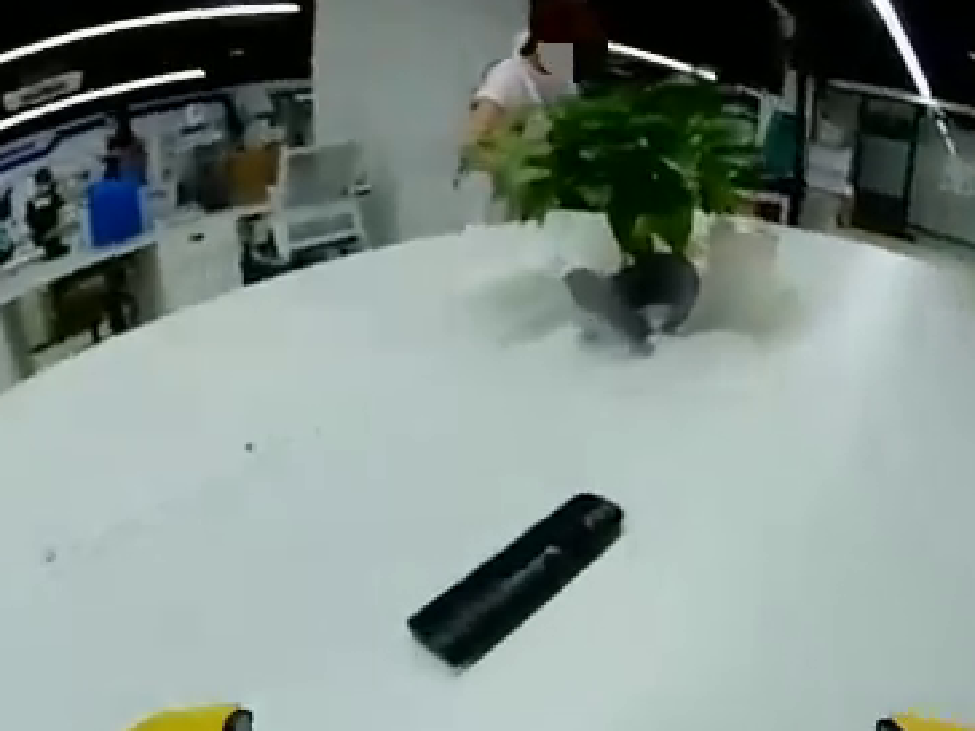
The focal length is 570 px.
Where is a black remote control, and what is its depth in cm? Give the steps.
Position in the image: (515, 577)
Edge pixels: (501, 551), (543, 607)
Apparent size = sqrt((543 - 501)**2 + (607 - 551)**2) = 70 px
Actual size ~ 4.0 cm
Depth = focal length * actual size / apparent size = 570 * 4.0 / 70 = 32.6 cm
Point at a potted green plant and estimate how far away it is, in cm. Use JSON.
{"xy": [630, 180], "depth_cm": 61.4}
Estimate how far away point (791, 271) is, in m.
0.999
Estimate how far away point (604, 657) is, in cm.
27.2
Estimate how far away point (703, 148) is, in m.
0.612
